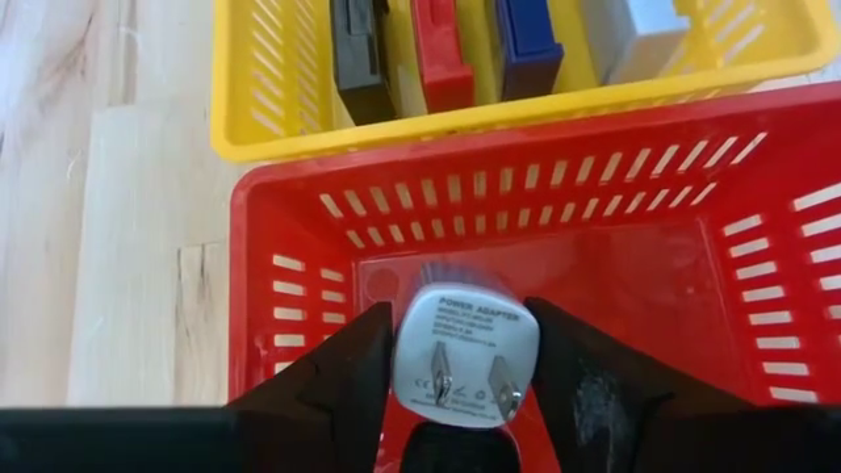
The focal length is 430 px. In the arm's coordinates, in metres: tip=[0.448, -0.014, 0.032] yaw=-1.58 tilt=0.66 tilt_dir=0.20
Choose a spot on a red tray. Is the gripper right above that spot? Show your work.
Red tray: at (301, 225)
Spot straight below the gripper: (462, 314)
Gap right in the picture ≈ -0.045 m
Gap up in the picture ≈ 0.026 m
Picture right, in the arm's axes = (cos(yaw), sin(yaw)) = (cos(-1.58), sin(-1.58)) = (-0.009, -1.000)
Picture up, in the arm's axes = (-sin(yaw), cos(yaw)) = (1.000, -0.009)
Move = gap right × picture right + gap up × picture up = -0.045 × (-0.009, -1.000) + 0.026 × (1.000, -0.009) = (0.026, 0.045) m
Goal = tip + move = (0.448, -0.014) + (0.026, 0.045) = (0.474, 0.031) m
Distance to move = √(0.026² + 0.045²) = 0.052 m
Lined up (within 0.02 m)? 0.052 ≥ 0.02, so no
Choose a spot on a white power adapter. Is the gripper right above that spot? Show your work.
White power adapter: at (461, 355)
Spot straight below the gripper: (462, 314)
Gap right in the picture ≈ 0.001 m
Gap up in the picture ≈ -0.011 m
Picture right, in the arm's axes = (cos(yaw), sin(yaw)) = (cos(-1.58), sin(-1.58)) = (-0.009, -1.000)
Picture up, in the arm's axes = (-sin(yaw), cos(yaw)) = (1.000, -0.009)
Move = gap right × picture right + gap up × picture up = 0.001 × (-0.009, -1.000) + (-0.011) × (1.000, -0.009) = (-0.011, -0.001) m
Goal = tip + move = (0.448, -0.014) + (-0.011, -0.001) = (0.437, -0.015) m
Distance to move = √((-0.011)² + (-0.001)²) = 0.011 m
Lined up (within 0.02 m)? 0.011 < 0.02, so yes
